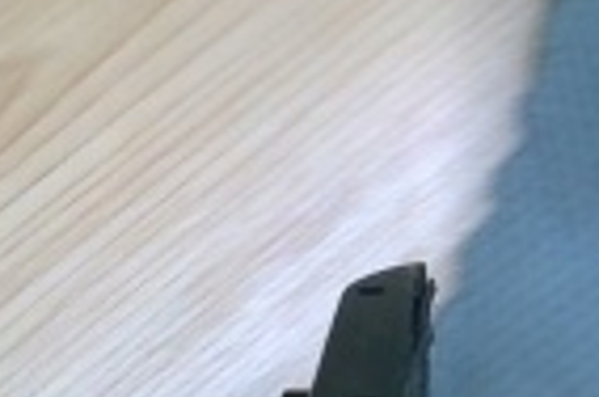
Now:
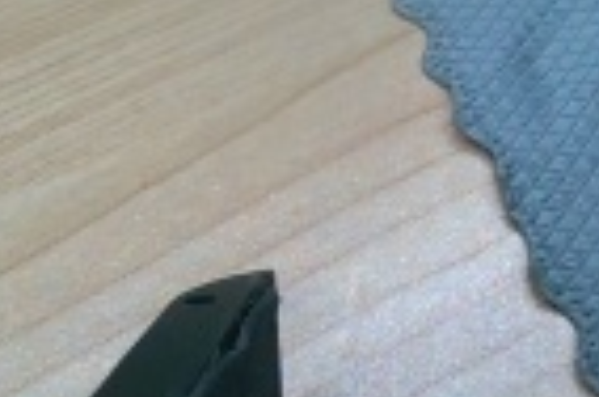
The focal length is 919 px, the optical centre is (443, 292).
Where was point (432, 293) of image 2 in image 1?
out of view
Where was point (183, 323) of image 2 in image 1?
on the gripper
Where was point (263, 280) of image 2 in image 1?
on the gripper
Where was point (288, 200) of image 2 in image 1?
out of view
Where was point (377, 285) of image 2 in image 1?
out of view
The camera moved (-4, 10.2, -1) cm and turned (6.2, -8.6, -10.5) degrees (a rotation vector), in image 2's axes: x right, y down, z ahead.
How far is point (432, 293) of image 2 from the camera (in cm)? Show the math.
Match in image 1: out of view, so can't triangulate
Depth ≈ 11.8 cm
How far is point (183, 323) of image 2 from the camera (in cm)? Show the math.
Match in image 1: it moves with the camera, so can't triangulate
Depth ≈ 8.3 cm
